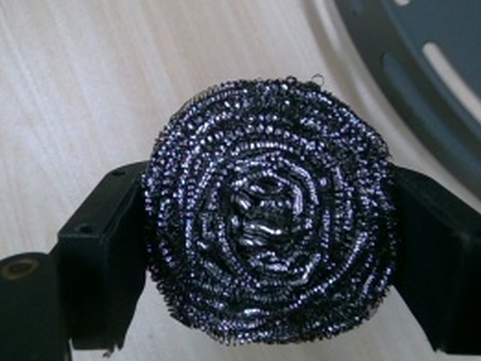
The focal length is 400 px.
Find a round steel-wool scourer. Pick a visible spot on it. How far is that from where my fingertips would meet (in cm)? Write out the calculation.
Where the fingertips would meet: pixel (255, 183), depth ≈ 11.2 cm
Round steel-wool scourer: pixel (269, 174), depth ≈ 7.1 cm
Ahead = object depth - fingertip depth = 7.1 - 11.2 = -4.1 cm
Right of the fingertips ≈ -0.1 cm
Down from the fingertips ≈ -0.4 cm
Distance = √(ahead² + right² + down²) = √((-4.1)² + (-0.1)² + (-0.4)²) = 4.1 cm
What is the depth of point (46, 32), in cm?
19.3
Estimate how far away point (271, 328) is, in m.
0.07
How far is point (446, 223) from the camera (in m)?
0.07
